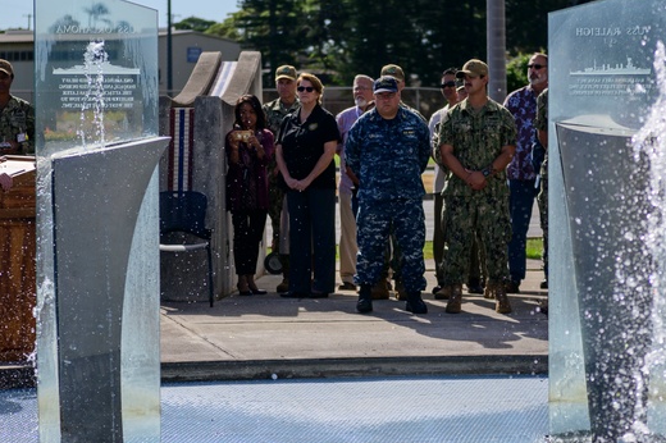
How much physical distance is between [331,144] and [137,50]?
5.11 metres

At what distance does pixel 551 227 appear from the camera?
22.0 ft

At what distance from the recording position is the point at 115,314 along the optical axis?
620cm

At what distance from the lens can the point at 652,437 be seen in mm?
6375

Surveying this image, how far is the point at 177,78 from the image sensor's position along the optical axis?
72.6 m

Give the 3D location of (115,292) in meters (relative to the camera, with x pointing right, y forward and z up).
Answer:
(-0.98, 6.20, -0.32)

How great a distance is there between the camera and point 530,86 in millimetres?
11272

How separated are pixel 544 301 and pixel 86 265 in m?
5.41

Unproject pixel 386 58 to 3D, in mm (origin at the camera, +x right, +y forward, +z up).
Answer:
(2867, 73518, 8797)

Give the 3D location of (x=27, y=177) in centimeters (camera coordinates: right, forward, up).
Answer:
(-178, 799, 26)

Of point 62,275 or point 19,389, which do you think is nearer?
point 62,275

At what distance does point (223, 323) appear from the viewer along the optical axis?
1000 centimetres

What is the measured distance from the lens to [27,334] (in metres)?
8.23

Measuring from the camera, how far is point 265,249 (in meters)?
15.0

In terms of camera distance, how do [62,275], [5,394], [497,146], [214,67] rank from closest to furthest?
[62,275], [5,394], [497,146], [214,67]

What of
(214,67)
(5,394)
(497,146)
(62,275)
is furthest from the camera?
(214,67)

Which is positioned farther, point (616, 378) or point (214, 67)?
point (214, 67)

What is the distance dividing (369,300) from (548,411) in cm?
350

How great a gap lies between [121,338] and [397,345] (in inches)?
120

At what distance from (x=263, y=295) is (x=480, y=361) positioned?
3577mm

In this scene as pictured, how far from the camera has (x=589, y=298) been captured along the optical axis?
6.39 metres

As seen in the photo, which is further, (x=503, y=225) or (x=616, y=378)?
(x=503, y=225)

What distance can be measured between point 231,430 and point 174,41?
71707 millimetres
